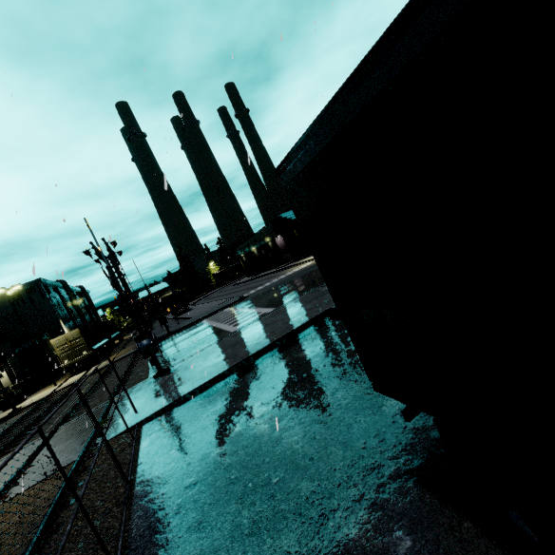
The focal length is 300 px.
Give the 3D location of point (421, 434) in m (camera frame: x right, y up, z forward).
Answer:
(2.02, -2.21, 4.23)

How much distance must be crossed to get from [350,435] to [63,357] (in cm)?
3475

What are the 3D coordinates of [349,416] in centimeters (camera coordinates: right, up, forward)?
(127, -247, 537)

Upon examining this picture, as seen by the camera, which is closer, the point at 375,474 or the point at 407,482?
the point at 407,482

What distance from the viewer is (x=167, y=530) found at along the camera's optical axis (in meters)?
4.29

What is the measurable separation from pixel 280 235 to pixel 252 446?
4651 centimetres

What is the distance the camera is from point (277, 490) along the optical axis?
4501 millimetres

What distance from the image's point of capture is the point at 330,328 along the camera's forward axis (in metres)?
10.5

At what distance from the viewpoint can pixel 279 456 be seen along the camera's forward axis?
17.1 feet

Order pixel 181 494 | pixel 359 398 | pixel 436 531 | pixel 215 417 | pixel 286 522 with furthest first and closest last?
pixel 215 417 → pixel 359 398 → pixel 181 494 → pixel 286 522 → pixel 436 531

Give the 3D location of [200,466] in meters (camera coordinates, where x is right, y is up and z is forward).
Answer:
(-1.37, -3.37, 5.53)

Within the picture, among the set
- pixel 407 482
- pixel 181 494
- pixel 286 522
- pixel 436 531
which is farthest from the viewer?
pixel 181 494

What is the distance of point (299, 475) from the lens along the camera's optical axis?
4.58 metres

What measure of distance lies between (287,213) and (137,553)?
46.8m

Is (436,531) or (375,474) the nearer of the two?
(436,531)

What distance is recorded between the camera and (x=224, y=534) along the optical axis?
3919 millimetres

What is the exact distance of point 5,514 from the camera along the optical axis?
6938 millimetres

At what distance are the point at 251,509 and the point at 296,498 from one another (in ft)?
2.13

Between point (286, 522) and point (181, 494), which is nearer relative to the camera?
point (286, 522)

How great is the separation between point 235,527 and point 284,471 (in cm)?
106

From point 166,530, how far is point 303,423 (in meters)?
2.62

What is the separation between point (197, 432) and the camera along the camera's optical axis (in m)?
6.85

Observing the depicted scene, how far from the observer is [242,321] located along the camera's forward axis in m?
18.7
